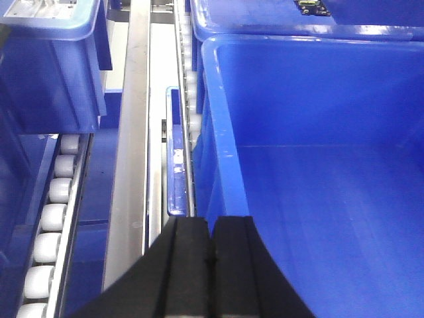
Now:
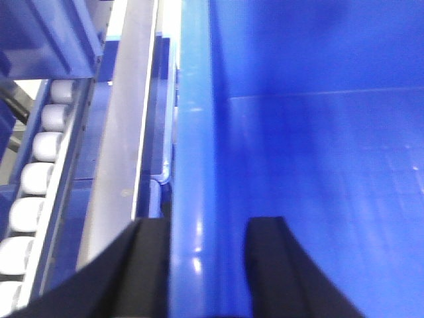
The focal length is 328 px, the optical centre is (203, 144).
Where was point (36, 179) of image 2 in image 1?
[53, 218]
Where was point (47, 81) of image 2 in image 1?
[57, 135]
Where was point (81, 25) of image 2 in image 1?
[93, 92]
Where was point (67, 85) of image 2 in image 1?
[75, 138]
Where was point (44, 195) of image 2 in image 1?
[60, 231]
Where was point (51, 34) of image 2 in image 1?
[71, 99]
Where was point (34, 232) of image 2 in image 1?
[54, 262]
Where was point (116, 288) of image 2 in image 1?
on the gripper
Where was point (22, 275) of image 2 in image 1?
[45, 299]
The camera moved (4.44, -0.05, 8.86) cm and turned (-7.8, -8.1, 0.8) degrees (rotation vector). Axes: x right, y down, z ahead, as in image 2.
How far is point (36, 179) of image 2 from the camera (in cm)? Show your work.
In image 1: (53, 218)
Lens distortion: small
With the camera's turn undone = (53, 218) rotated by (7.8, 8.1, -0.8) degrees = (109, 171)
Shift in x = 109 - 36 = 73 px
Pixels from centre = 109 - 203 = -94 px
Depth = (focal length * move right - pixels from centre * move ahead) / shift = (328 * 4.44 - (-94) * 8.86) / 73 = (1456.32 - (-832.84)) / 73 = 2289.16 / 73 = 31.4 cm
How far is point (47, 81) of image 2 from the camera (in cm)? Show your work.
In image 1: (57, 135)
Lens distortion: small
With the camera's turn undone = (57, 135) rotated by (7.8, 8.1, -0.8) degrees = (108, 93)
Shift in x = 108 - 47 = 61 px
Pixels from centre = 108 - 203 = -95 px
Depth = (focal length * move right - pixels from centre * move ahead) / shift = (328 * 4.44 - (-95) * 8.86) / 61 = (1456.32 - (-841.7)) / 61 = 2298.02 / 61 = 37.7 cm
